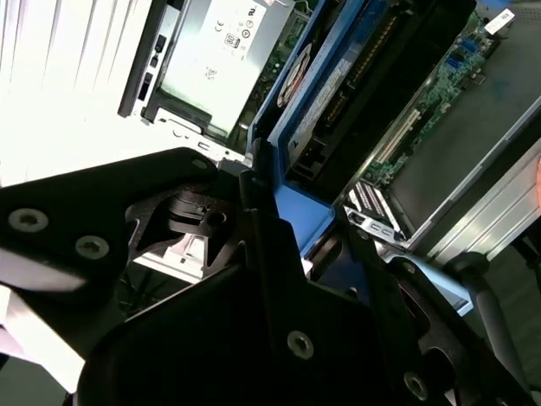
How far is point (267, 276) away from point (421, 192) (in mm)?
389

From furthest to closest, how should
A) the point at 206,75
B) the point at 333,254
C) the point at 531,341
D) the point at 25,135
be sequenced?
the point at 531,341 → the point at 25,135 → the point at 206,75 → the point at 333,254

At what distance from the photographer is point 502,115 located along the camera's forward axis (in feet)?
1.132

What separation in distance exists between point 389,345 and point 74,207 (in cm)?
7.7

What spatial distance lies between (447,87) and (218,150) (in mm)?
323

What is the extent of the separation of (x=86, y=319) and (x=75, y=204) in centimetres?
2.5

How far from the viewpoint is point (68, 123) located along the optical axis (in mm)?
493

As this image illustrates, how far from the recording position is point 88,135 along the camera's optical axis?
502 millimetres

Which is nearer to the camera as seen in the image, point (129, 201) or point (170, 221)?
point (129, 201)

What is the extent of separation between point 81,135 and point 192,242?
23.6 centimetres

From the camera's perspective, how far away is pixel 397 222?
448 mm

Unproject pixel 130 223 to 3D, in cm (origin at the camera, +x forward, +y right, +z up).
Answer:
(8.7, -3.6, -0.5)

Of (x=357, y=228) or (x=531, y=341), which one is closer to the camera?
(x=357, y=228)

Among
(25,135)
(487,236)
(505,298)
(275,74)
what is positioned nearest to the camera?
(275,74)

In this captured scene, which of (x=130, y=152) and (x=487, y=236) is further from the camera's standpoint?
(x=487, y=236)

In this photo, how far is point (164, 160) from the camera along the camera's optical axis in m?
0.100

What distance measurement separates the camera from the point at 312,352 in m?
0.067

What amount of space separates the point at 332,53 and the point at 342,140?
0.037m

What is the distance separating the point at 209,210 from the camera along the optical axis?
0.109 meters

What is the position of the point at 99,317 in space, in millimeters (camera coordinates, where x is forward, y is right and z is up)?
(67, -34, -22)

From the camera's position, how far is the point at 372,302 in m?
0.089

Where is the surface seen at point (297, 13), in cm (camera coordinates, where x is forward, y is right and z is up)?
(38.7, 3.1, 21.6)

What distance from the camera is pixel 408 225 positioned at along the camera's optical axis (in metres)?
0.425
